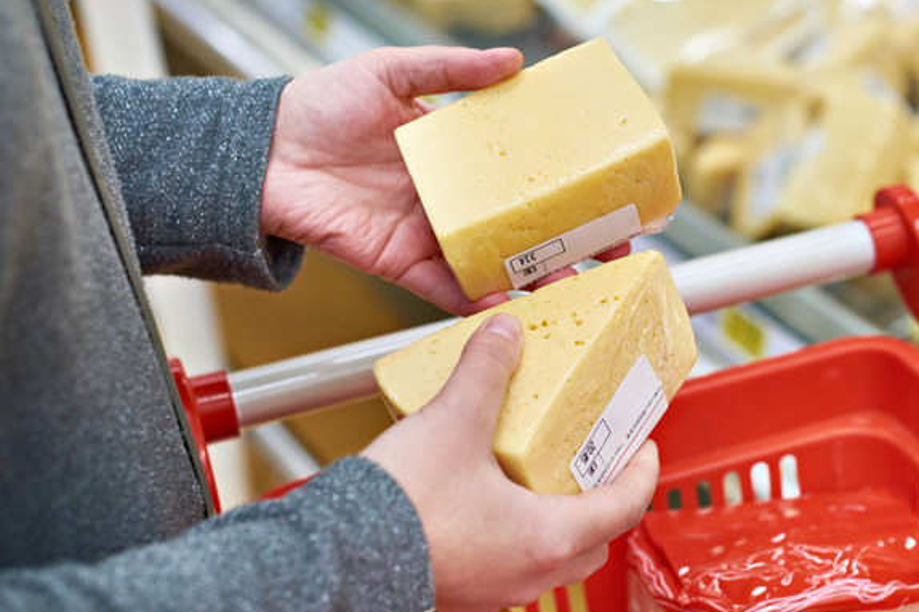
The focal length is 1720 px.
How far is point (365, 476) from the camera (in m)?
0.694
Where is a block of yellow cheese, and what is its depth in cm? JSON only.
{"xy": [565, 367], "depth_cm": 78.8}
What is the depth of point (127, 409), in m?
0.698
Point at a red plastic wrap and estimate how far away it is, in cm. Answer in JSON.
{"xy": [788, 559], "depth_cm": 88.0}
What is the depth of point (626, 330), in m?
0.819
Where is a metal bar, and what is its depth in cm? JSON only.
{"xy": [690, 279], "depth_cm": 93.4}
